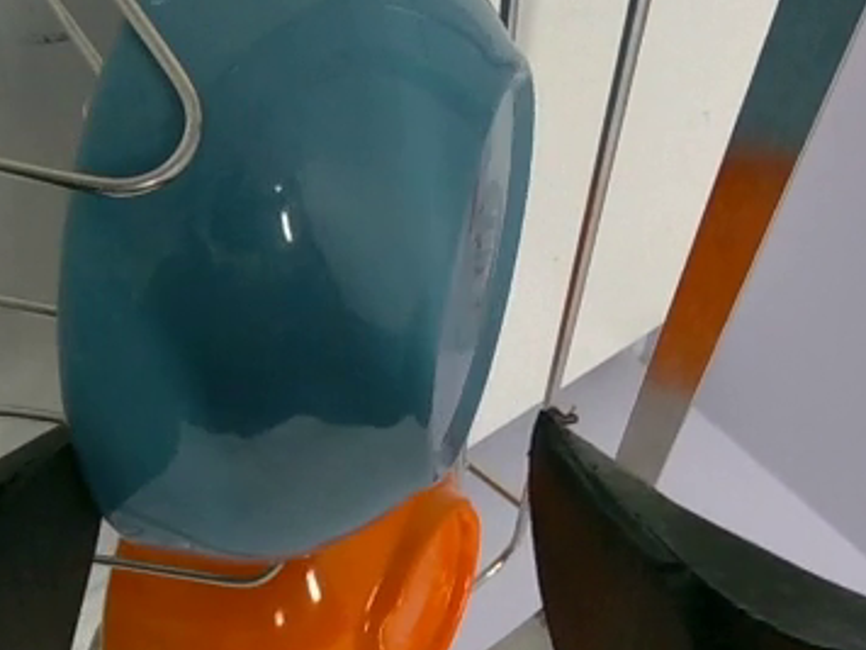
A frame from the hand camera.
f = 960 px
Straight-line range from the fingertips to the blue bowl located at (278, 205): 0.047 metres.
